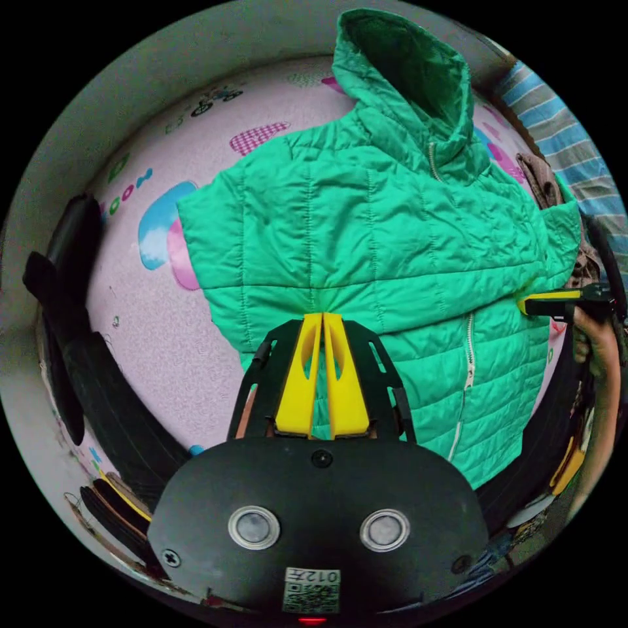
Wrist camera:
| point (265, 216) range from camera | 0.139 metres |
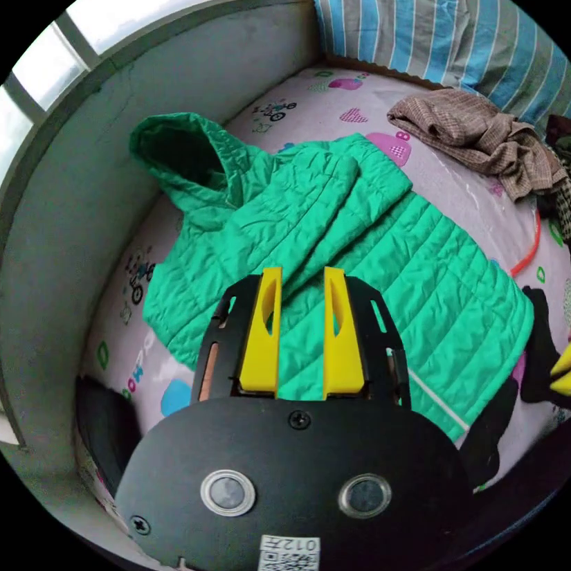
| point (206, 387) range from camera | 0.064 metres |
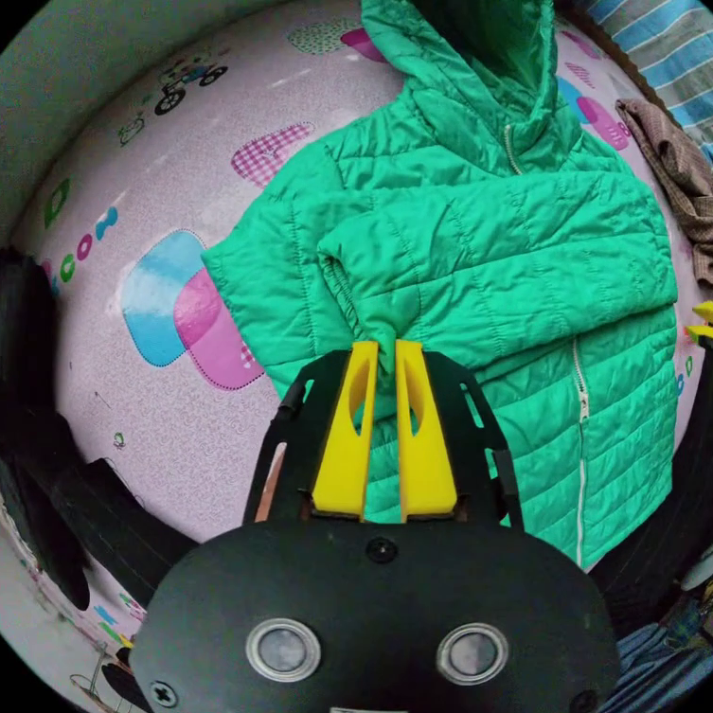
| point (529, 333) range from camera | 0.175 metres |
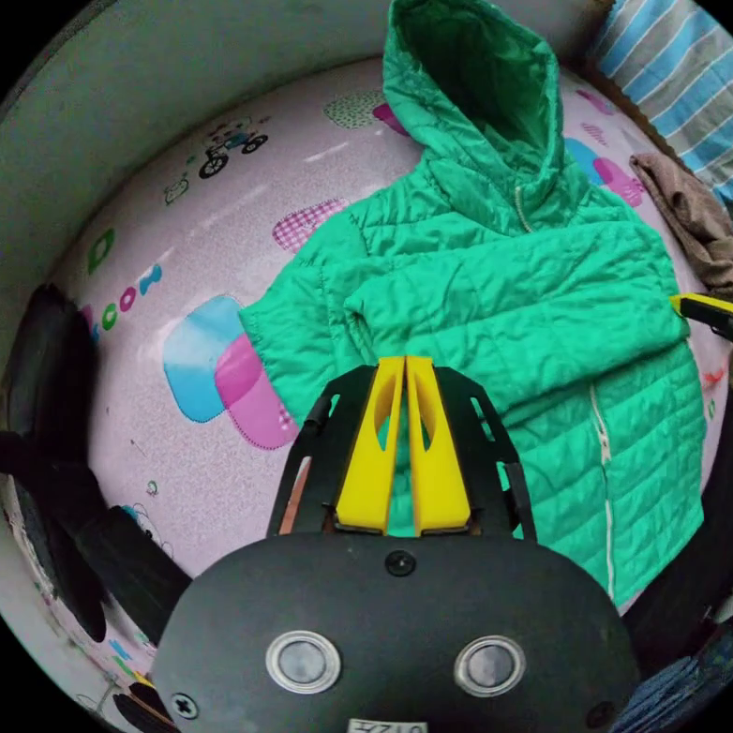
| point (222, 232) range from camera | 0.284 metres |
